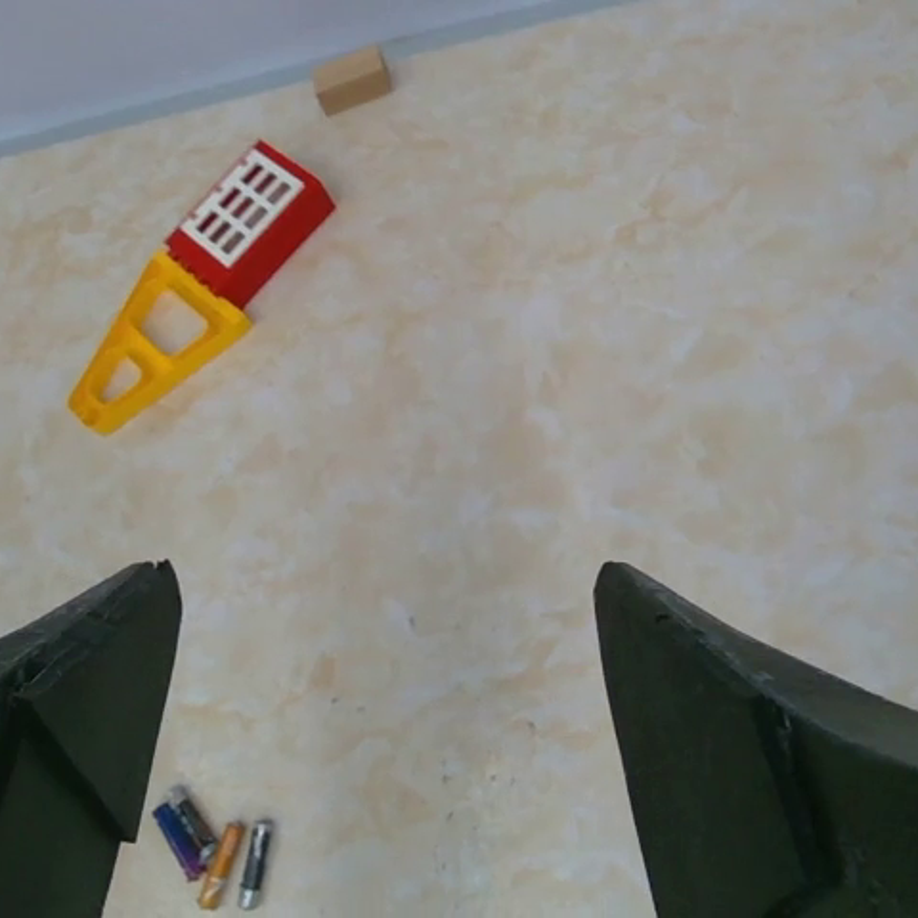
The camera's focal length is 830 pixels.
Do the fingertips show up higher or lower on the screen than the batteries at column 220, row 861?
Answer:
higher
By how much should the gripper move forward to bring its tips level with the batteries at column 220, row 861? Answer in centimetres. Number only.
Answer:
4.0
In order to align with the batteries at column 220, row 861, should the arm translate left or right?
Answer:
left
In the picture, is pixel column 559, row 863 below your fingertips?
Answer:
yes
